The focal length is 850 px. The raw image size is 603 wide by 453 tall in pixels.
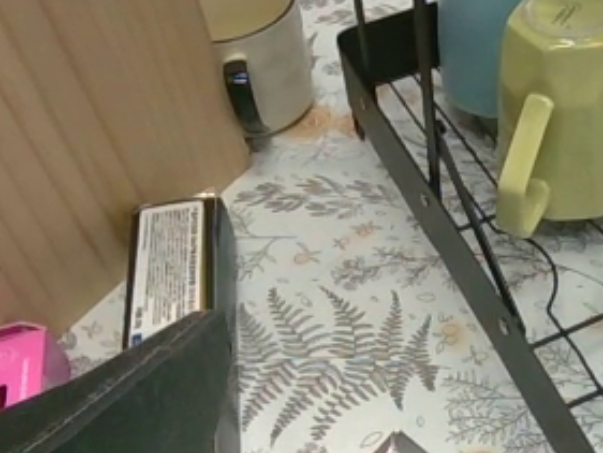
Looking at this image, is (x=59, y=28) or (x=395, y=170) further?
(x=395, y=170)

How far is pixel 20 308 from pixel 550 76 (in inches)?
11.99

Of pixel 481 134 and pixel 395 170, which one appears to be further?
pixel 481 134

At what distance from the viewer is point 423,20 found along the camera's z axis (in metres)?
0.36

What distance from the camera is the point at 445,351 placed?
0.45m

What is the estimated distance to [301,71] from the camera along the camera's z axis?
57.9cm

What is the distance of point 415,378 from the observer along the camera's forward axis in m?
0.44

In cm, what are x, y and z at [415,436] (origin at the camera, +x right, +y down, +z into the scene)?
(5.7, 10.5, 41.7)

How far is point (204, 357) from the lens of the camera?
5.45 inches

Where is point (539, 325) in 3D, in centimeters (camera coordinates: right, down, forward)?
(12.8, 5.3, 44.2)

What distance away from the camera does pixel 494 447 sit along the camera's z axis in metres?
0.40

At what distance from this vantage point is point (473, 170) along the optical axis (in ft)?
1.73

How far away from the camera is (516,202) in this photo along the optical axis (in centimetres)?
41.4

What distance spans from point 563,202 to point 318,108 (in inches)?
8.70

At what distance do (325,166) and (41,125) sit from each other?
0.617 ft

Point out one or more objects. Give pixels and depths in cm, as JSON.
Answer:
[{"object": "white mug", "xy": [252, 41], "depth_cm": 53.2}, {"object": "yellow mug", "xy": [580, 95], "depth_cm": 39.9}]

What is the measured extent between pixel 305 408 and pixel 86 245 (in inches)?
6.20
